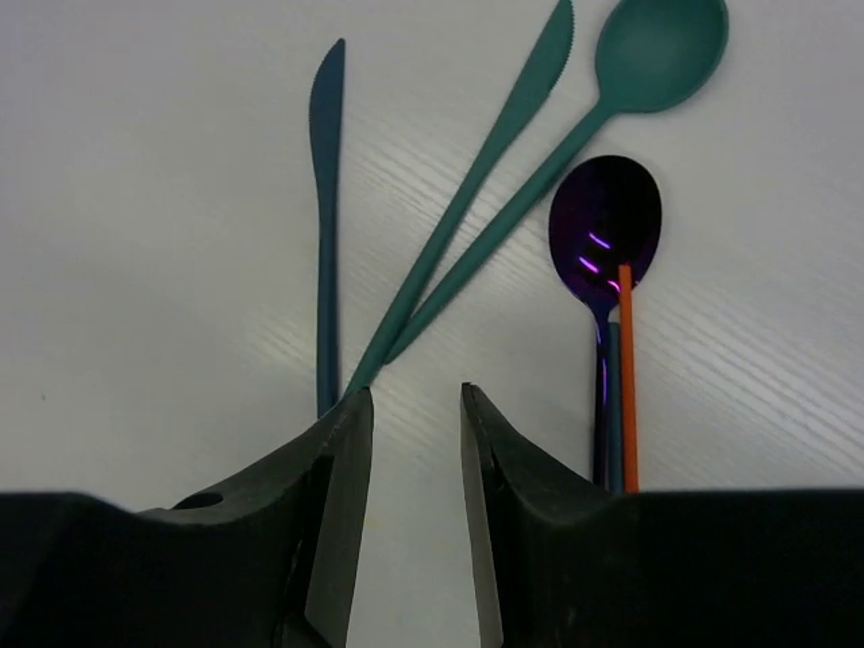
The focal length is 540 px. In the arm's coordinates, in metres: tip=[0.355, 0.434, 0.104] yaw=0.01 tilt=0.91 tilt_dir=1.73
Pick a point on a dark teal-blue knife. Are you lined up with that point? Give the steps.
Dark teal-blue knife: at (328, 88)
Spot straight below the gripper: (453, 378)
Error right in the image ≈ -0.048 m
Error up in the image ≈ 0.118 m
Image right, in the arm's axes = (cos(yaw), sin(yaw)) = (cos(0.01), sin(0.01)) = (1.000, 0.010)
Image up, in the arm's axes = (-sin(yaw), cos(yaw)) = (-0.010, 1.000)
Move = error right * image right + error up * image up = -0.048 * (1.000, 0.010) + 0.118 * (-0.010, 1.000) = (-0.049, 0.118) m
Goal = tip + move = (0.355, 0.434) + (-0.049, 0.118) = (0.306, 0.552) m
Length of the move = sqrt((-0.049)^2 + 0.118^2) = 0.128 m
Lined up (within 0.02 m)? 0.128 >= 0.02, so no
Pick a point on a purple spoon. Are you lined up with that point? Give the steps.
Purple spoon: at (608, 209)
Spot straight below the gripper: (453, 378)
Error right in the image ≈ 0.059 m
Error up in the image ≈ 0.059 m
Image right, in the arm's axes = (cos(yaw), sin(yaw)) = (cos(0.01), sin(0.01)) = (1.000, 0.010)
Image up, in the arm's axes = (-sin(yaw), cos(yaw)) = (-0.010, 1.000)
Move = error right * image right + error up * image up = 0.059 * (1.000, 0.010) + 0.059 * (-0.010, 1.000) = (0.058, 0.060) m
Goal = tip + move = (0.355, 0.434) + (0.058, 0.060) = (0.413, 0.494) m
Length of the move = sqrt(0.058^2 + 0.060^2) = 0.083 m
Lined up (within 0.02 m)? 0.083 >= 0.02, so no
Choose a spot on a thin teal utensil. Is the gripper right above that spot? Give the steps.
Thin teal utensil: at (537, 77)
Spot straight below the gripper: (453, 378)
Error right in the image ≈ 0.036 m
Error up in the image ≈ 0.114 m
Image right, in the arm's axes = (cos(yaw), sin(yaw)) = (cos(0.01), sin(0.01)) = (1.000, 0.010)
Image up, in the arm's axes = (-sin(yaw), cos(yaw)) = (-0.010, 1.000)
Move = error right * image right + error up * image up = 0.036 * (1.000, 0.010) + 0.114 * (-0.010, 1.000) = (0.035, 0.114) m
Goal = tip + move = (0.355, 0.434) + (0.035, 0.114) = (0.390, 0.548) m
Length of the move = sqrt(0.035^2 + 0.114^2) = 0.119 m
Lined up (within 0.02 m)? 0.119 >= 0.02, so no
